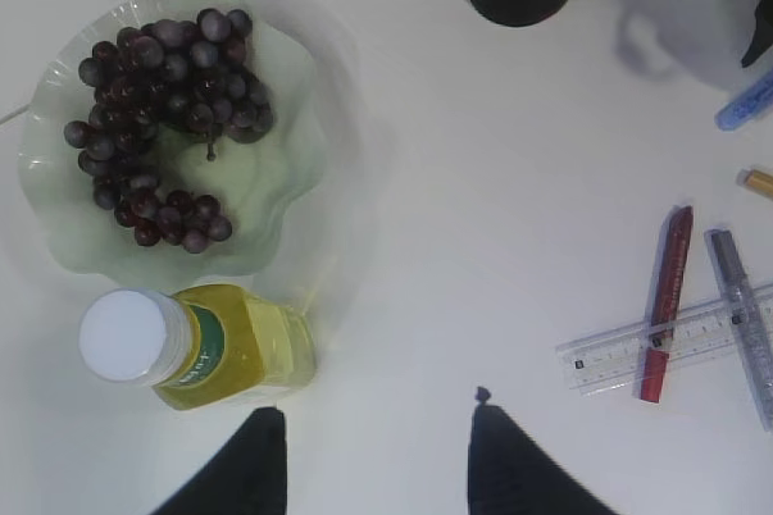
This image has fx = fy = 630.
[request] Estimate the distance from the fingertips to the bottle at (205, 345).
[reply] The bottle at (205, 345) sits 18.4 centimeters from the gripper's fingertips.
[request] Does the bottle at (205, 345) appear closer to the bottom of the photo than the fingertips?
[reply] No.
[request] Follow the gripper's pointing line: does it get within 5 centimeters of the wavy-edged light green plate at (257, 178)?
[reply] no
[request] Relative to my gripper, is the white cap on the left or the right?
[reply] To grasp the white cap, the jaws have to slide left.
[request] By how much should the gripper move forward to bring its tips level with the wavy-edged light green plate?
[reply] The approach depth from the fingertips to the wavy-edged light green plate is about 37.1 centimeters.
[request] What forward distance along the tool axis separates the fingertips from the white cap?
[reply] For the fingertips to be even with the white cap, the arm must advance 13.1 centimeters.
